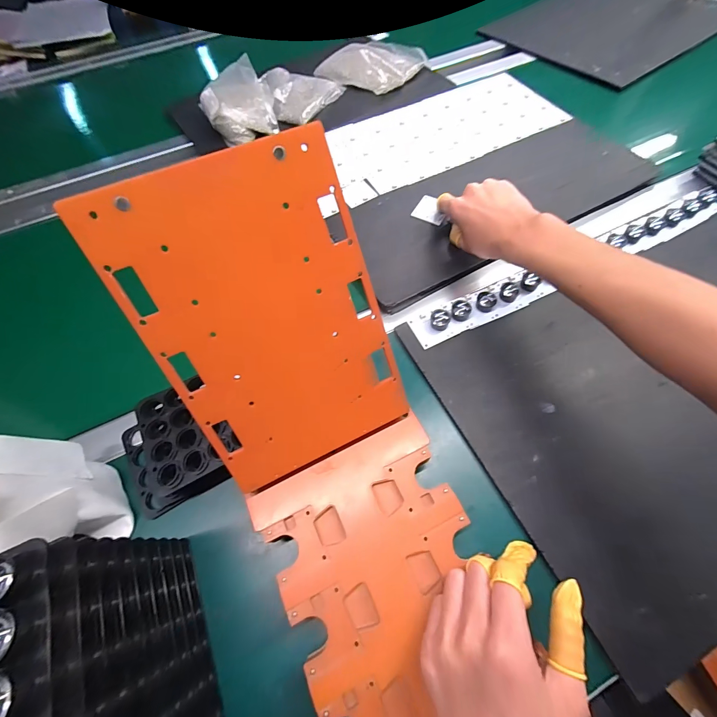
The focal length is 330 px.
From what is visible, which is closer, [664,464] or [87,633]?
[87,633]

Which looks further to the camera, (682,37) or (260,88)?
(682,37)

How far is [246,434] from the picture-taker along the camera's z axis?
0.263 m

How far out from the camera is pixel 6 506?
242 mm

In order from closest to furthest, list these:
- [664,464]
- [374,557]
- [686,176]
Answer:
[374,557] < [664,464] < [686,176]

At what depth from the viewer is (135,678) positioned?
0.640ft

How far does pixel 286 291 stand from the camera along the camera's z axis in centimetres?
23.9

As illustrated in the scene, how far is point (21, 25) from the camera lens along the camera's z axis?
0.791 metres

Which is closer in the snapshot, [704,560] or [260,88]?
[704,560]

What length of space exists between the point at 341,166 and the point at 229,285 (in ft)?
1.284

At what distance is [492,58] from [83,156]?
1.067 meters

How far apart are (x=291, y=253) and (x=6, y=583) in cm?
22.7

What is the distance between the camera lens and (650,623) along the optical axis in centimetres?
25.5

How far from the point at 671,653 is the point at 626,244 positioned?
42.3 centimetres

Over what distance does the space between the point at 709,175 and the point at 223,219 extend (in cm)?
67.6

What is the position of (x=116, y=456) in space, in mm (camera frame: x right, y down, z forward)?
(-252, 102, 346)

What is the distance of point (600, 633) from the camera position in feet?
0.845

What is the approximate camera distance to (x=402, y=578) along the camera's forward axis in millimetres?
260

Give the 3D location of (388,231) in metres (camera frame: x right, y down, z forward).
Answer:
(0.042, -0.180, 0.473)

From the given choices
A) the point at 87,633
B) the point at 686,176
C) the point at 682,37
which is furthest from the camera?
the point at 682,37

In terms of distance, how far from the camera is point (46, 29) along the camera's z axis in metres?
0.790

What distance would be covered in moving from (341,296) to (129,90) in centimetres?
104.4

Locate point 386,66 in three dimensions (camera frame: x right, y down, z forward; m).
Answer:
(0.053, -0.558, 0.636)
